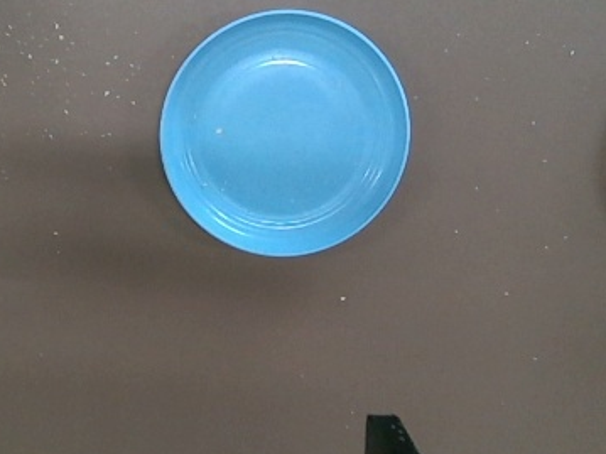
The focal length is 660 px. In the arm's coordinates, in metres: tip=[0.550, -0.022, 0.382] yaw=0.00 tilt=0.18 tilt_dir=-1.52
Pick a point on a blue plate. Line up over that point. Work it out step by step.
Blue plate: at (284, 134)
Spot straight below the gripper: (199, 136)
Offset right in the image ~ 0.069 m
Offset up in the image ~ 0.000 m
Image right, in the arm's axes = (cos(yaw), sin(yaw)) = (cos(0.00), sin(0.00)) = (1.000, 0.000)
Image up, in the arm's axes = (-sin(yaw), cos(yaw)) = (0.000, 1.000)
Move = offset right * image right + offset up * image up = 0.069 * (1.000, 0.000) + 0.000 * (0.000, 1.000) = (0.069, 0.000) m
New position = tip + move = (0.550, -0.022) + (0.069, 0.000) = (0.619, -0.022) m
Length of the move = sqrt(0.069**2 + 0.000**2) = 0.069 m
Lined up before moving (within 0.02 m)? 0.069 >= 0.02, so no
